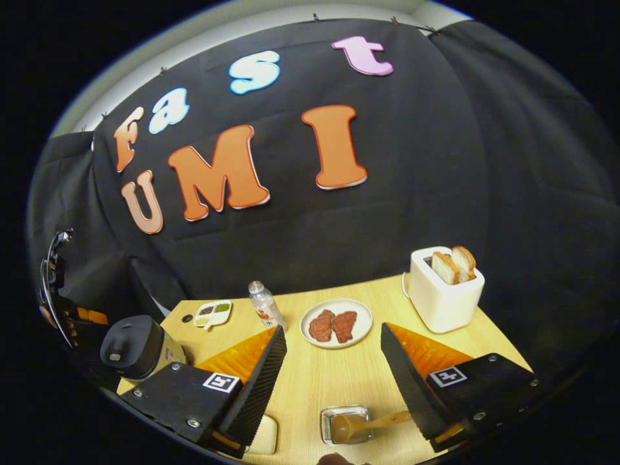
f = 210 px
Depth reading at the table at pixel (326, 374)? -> Around 14.4 inches.
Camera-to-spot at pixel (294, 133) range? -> Around 23.0 inches.
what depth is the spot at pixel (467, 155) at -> Around 20.8 inches.
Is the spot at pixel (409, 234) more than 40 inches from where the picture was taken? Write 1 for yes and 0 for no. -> 0
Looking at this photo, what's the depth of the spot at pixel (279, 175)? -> Around 25.3 inches.
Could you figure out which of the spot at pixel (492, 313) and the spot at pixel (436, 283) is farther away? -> The spot at pixel (492, 313).
